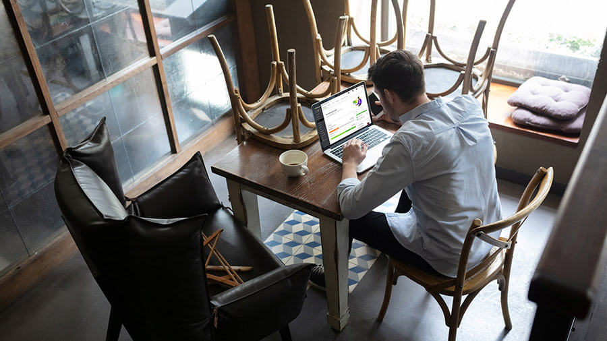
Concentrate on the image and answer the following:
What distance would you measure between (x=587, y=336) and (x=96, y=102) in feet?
8.49

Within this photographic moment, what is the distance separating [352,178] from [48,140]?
1621mm

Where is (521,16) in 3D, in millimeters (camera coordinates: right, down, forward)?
(1357, -958, 3324)

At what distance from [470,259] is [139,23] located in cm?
222

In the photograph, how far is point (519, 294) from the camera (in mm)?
2537

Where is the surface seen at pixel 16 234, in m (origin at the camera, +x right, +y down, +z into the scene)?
(-1.42, 0.32, 2.65)

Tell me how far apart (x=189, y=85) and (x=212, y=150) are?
1.68ft

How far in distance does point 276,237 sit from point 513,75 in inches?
76.5

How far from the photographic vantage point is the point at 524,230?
2.92m

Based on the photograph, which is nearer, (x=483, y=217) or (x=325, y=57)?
(x=483, y=217)

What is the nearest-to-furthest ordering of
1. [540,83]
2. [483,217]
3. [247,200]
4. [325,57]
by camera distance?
[483,217] < [247,200] < [325,57] < [540,83]

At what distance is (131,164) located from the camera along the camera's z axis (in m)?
3.24

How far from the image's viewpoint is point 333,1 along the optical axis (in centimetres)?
342

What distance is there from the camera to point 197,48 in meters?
3.51

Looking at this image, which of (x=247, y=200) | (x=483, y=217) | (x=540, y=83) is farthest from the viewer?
(x=540, y=83)

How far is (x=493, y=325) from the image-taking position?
7.86 feet

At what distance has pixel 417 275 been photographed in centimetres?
210

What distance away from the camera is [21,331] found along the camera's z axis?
2.51 m

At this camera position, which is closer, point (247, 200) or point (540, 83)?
point (247, 200)

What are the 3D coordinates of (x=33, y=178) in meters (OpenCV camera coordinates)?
(-1.35, 0.04, 2.67)

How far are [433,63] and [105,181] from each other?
1.82m

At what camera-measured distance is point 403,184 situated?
189 cm
